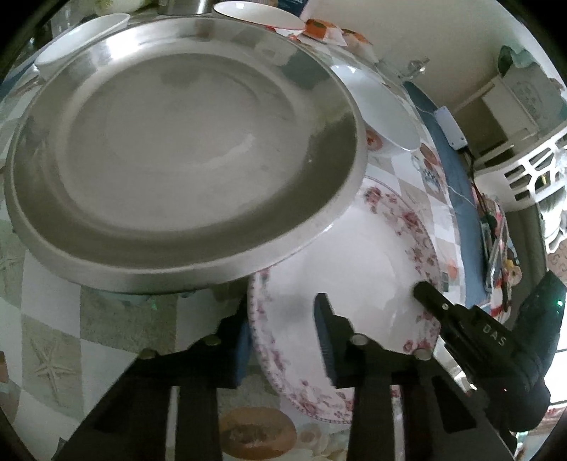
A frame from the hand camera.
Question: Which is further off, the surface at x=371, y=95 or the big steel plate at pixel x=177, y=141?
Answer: the surface at x=371, y=95

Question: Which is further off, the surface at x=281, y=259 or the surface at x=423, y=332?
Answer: the surface at x=423, y=332

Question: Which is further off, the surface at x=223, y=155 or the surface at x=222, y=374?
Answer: the surface at x=223, y=155

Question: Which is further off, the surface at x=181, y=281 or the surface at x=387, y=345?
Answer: the surface at x=387, y=345

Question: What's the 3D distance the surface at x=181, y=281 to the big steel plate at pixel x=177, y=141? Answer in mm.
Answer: 91 millimeters

